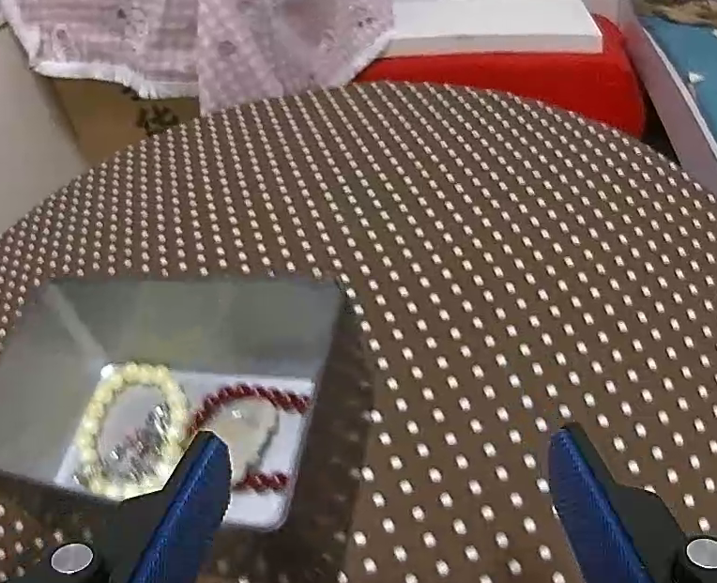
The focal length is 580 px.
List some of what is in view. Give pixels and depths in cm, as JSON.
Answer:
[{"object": "red stool", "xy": [514, 70], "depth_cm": 124.0}, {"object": "tin", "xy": [47, 370], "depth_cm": 23.9}]

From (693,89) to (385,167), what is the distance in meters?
0.909

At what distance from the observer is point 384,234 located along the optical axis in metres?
0.322

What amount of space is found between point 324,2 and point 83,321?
1.093m

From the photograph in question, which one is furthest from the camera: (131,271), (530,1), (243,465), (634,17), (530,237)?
(530,1)

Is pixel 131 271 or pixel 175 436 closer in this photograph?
pixel 175 436

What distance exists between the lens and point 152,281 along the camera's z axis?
0.739 ft

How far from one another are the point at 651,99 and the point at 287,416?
130.7cm

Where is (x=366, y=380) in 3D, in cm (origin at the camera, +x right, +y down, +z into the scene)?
(0.3, 3.6, 23.4)

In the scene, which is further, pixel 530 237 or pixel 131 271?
pixel 131 271

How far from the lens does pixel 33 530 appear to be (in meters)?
0.225

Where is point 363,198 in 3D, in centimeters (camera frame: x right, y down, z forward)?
(0.3, -5.6, 34.8)

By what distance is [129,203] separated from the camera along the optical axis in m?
0.396

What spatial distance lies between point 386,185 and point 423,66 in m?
1.044

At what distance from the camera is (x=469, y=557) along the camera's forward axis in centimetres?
19.4

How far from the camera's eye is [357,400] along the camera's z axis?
0.712ft

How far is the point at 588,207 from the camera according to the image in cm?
30.9

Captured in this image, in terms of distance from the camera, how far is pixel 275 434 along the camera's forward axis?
236 millimetres
